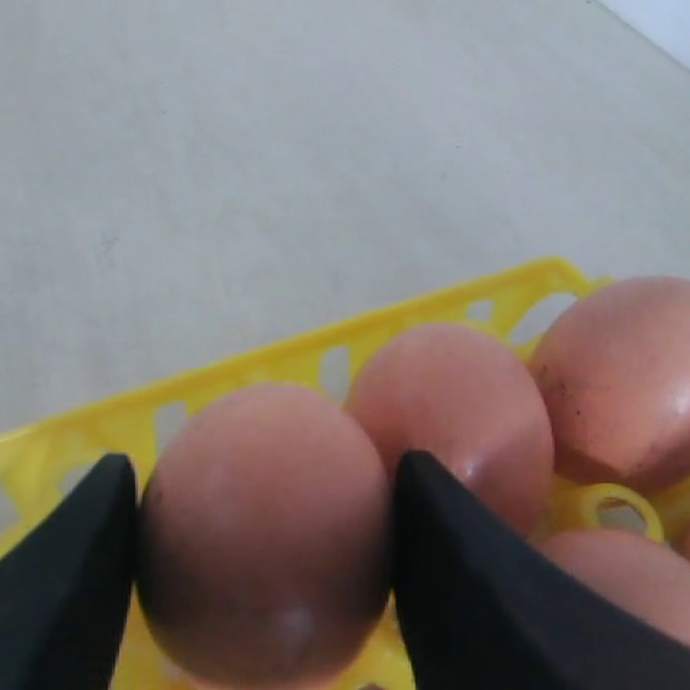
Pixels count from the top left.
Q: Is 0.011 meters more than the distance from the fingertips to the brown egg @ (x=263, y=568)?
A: Nope
